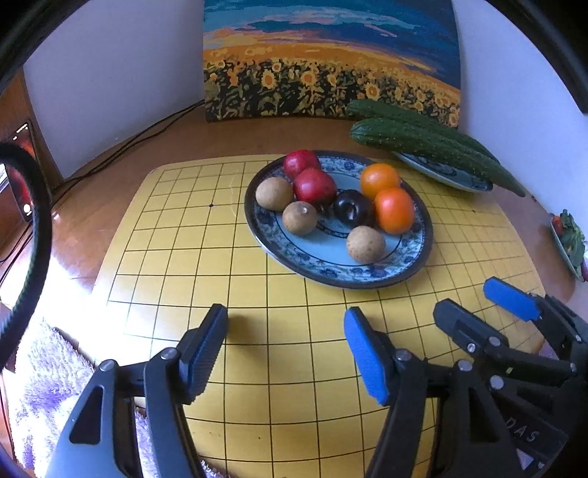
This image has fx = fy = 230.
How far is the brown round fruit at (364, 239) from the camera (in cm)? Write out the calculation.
Actual size ≈ 2.4 cm
Edge pixels: (360, 225), (371, 263)
Size in the image = √((371 - 360)² + (263 - 225)²) = 40 px
Distance = focal length × actual size / size in the image = 230 × 2.4 / 40 = 13.8 cm
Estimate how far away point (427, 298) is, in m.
0.131
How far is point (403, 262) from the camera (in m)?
0.138
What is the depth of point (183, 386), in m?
0.061
